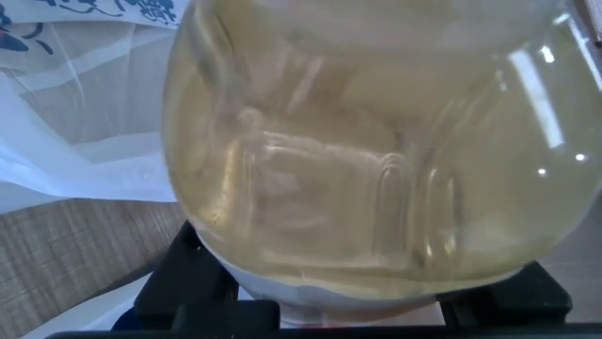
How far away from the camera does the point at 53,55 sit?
18.4 centimetres

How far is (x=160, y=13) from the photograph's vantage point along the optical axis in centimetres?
23.0

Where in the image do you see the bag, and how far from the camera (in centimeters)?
(76, 94), 18.9 centimeters

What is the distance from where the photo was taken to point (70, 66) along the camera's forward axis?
19.0cm

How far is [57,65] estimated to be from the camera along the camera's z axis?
0.607 ft

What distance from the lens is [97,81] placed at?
19.9 centimetres

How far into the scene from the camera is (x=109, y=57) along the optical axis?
0.21m

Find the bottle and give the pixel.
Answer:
(357,141)

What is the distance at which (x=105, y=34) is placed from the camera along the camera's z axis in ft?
0.68

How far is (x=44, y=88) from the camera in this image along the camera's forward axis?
178 millimetres
